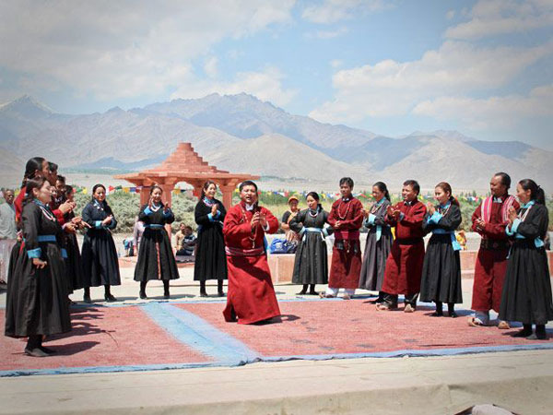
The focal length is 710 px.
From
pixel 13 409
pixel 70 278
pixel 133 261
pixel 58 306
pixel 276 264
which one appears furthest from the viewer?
pixel 133 261

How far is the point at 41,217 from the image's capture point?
20.5 feet

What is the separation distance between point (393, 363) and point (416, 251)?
11.3 ft

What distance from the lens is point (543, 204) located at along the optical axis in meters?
7.21

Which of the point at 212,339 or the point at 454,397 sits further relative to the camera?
the point at 212,339

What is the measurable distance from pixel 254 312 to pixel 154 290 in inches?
166

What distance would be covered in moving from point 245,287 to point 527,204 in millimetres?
3140

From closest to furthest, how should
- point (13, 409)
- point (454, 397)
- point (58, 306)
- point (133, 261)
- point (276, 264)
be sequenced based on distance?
1. point (13, 409)
2. point (454, 397)
3. point (58, 306)
4. point (276, 264)
5. point (133, 261)

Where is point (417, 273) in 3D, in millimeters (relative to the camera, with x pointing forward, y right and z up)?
(9016, 1779, -834)

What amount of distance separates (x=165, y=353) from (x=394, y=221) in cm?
421

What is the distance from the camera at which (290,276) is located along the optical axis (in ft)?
43.6

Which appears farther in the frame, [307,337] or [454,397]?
[307,337]

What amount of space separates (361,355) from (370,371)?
0.57 meters

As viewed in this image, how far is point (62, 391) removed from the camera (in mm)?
4730

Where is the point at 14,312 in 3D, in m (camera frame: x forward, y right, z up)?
(6.11, -2.25, -0.90)

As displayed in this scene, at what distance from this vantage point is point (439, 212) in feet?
28.3

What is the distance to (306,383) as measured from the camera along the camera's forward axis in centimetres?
504

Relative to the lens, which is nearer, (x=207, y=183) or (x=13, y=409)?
(x=13, y=409)

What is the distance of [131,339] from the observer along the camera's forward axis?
6.82 meters

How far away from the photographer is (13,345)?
660 cm

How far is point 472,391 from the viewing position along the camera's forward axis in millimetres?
5203

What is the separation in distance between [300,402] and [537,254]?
3566mm

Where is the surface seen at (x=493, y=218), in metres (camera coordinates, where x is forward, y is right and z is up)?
(7.79, 2.37, -0.12)
